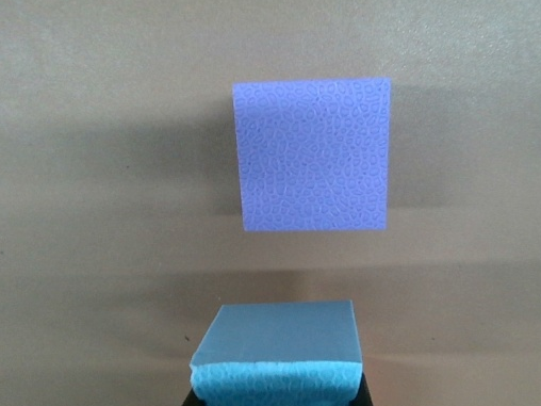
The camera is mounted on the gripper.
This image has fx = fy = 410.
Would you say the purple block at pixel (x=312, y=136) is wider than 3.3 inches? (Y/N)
N.
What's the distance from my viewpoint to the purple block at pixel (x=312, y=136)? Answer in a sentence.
From the lens, the purple block at pixel (x=312, y=136) is about 6.4 inches away.
